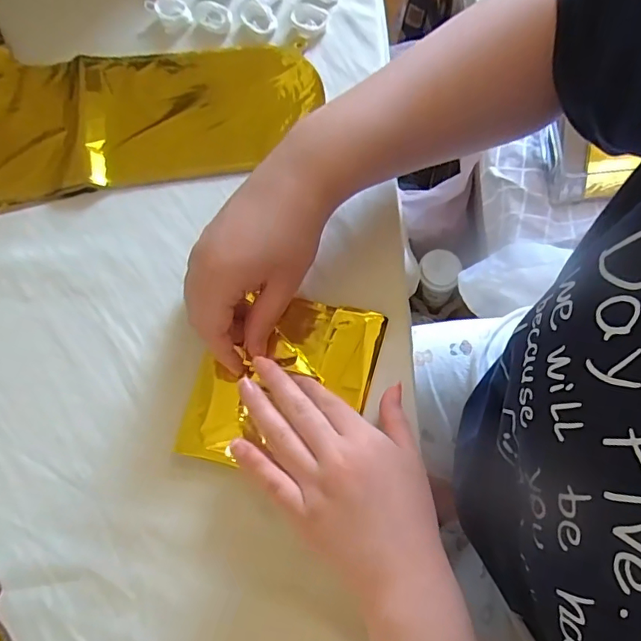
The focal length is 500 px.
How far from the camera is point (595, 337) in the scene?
252 mm

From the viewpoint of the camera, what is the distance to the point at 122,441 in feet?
1.221

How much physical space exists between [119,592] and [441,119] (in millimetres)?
379

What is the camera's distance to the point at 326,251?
1.324 feet

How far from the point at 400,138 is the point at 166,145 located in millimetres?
211

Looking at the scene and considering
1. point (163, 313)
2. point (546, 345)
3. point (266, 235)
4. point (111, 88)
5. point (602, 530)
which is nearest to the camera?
point (602, 530)

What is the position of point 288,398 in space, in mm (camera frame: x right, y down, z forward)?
(-18, 51, 320)

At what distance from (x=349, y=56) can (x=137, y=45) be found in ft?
0.607

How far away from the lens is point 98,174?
1.468 feet

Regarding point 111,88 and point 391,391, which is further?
point 111,88

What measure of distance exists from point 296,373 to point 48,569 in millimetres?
214

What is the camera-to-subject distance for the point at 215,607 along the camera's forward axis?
32.3 centimetres

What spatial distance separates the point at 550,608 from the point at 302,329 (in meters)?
0.247

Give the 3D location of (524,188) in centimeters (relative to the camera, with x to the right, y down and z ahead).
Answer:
(31.9, -19.9, 77.7)

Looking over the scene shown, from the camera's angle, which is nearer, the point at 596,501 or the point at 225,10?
the point at 596,501

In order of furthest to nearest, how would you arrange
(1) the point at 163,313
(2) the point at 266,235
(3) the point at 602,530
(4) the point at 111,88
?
(4) the point at 111,88
(1) the point at 163,313
(2) the point at 266,235
(3) the point at 602,530

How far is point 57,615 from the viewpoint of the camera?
1.115 feet

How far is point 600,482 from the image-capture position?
23.8 cm

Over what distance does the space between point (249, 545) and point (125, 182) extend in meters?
0.305

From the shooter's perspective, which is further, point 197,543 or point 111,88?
point 111,88

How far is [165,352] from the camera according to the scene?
1.292 ft

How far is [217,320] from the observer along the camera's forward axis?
34.1 centimetres

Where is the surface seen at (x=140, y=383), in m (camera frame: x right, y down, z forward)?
(-0.129, 0.050, 0.388)
